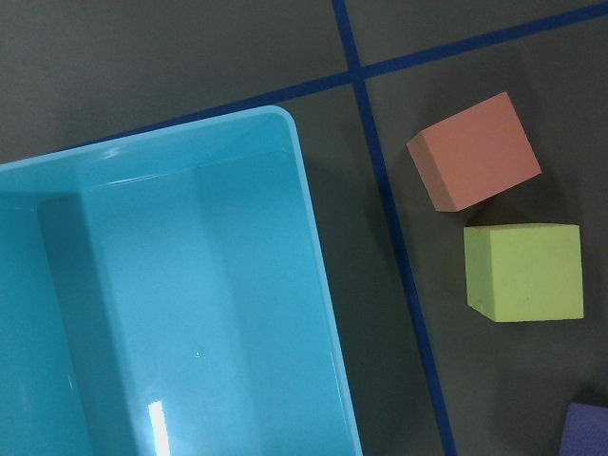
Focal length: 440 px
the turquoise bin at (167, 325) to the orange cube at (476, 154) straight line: 0.274 m
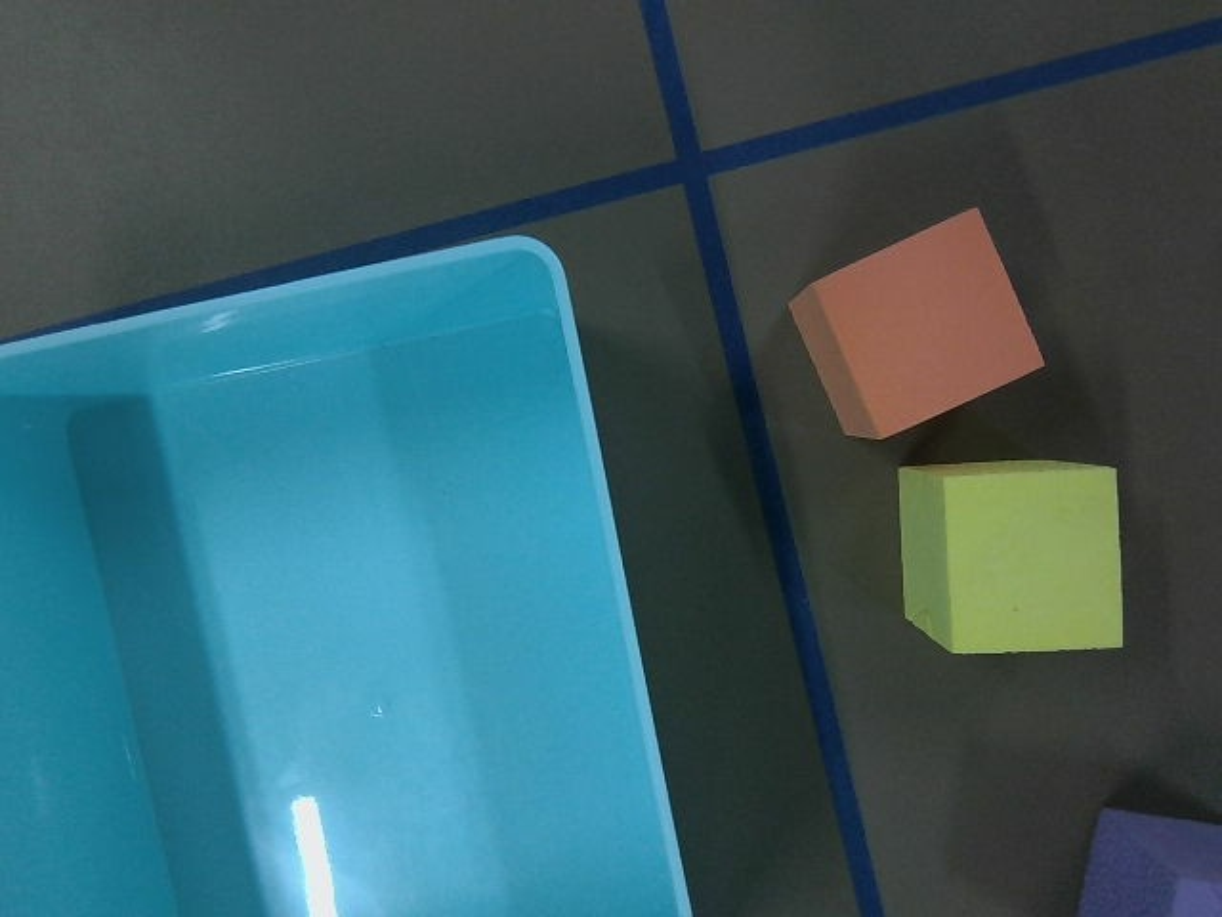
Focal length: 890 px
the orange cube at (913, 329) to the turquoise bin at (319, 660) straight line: 0.274 m
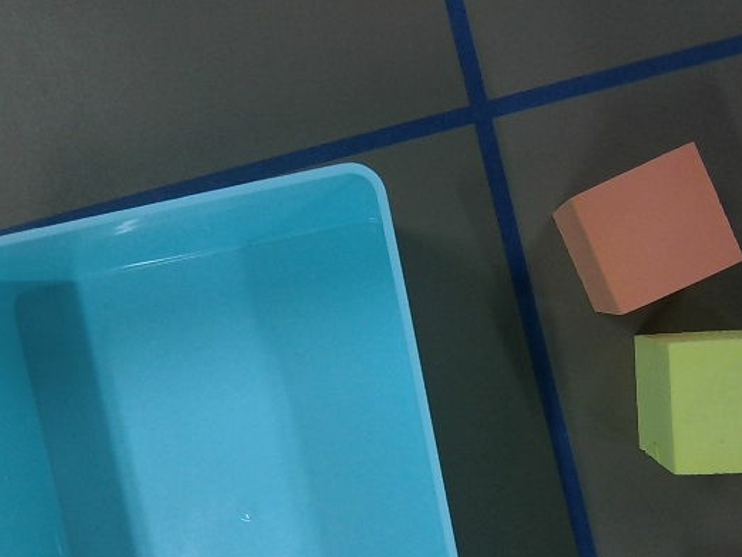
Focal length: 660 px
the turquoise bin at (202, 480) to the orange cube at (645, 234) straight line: 0.274 m
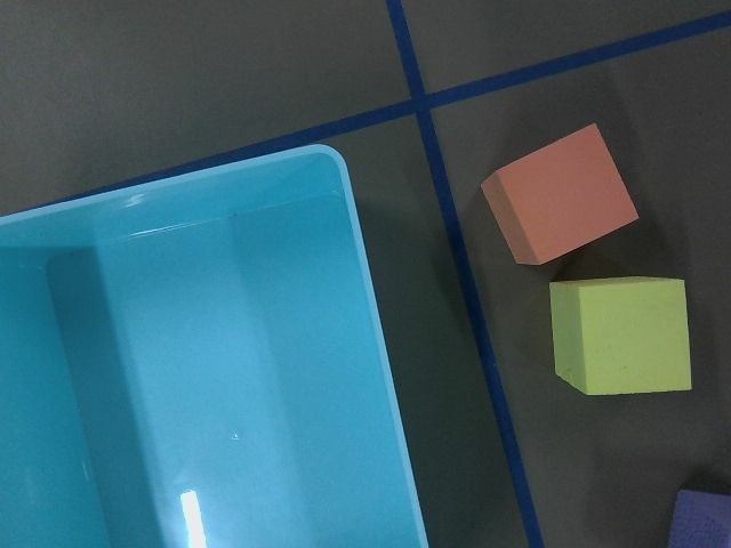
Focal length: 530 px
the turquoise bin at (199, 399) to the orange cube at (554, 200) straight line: 0.269 m
